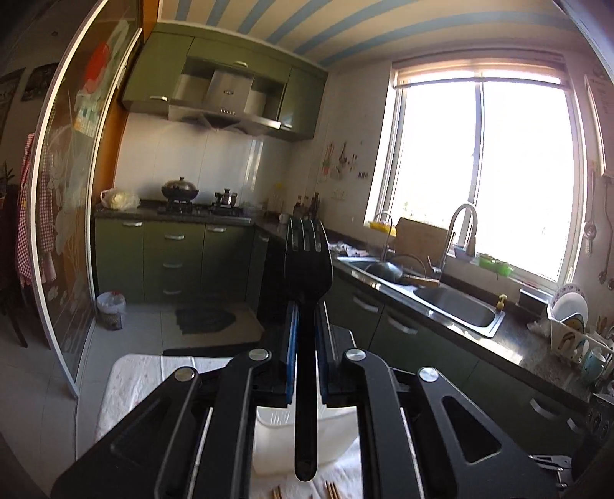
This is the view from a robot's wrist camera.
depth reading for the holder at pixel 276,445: 18 centimetres
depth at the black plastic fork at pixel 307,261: 13 centimetres
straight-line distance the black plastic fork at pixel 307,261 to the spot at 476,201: 138 centimetres
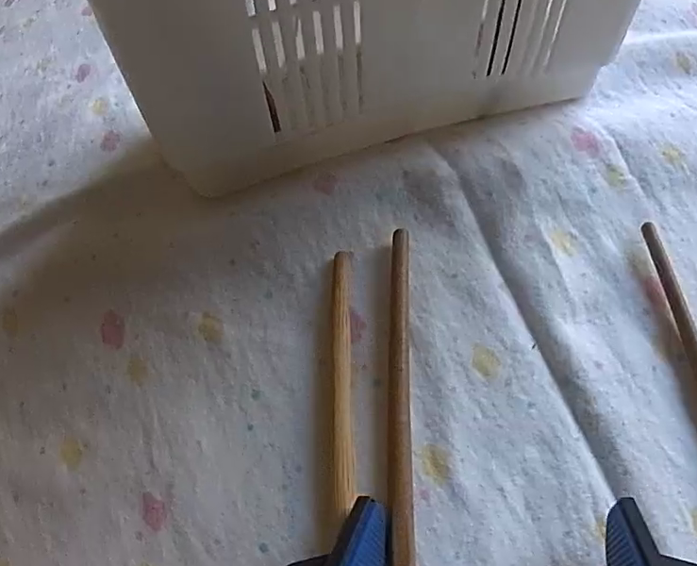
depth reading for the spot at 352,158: 16 centimetres
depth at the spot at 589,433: 13 centimetres
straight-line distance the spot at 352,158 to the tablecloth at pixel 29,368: 11 centimetres
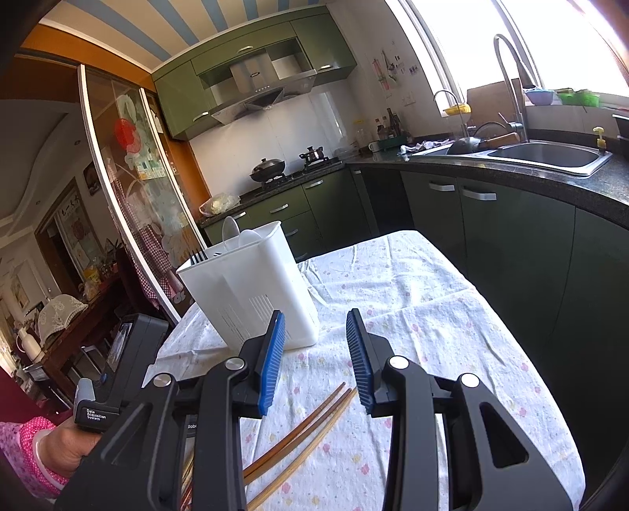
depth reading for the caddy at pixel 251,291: 27 centimetres
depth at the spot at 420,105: 129 centimetres
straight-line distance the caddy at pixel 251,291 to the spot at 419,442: 25 centimetres
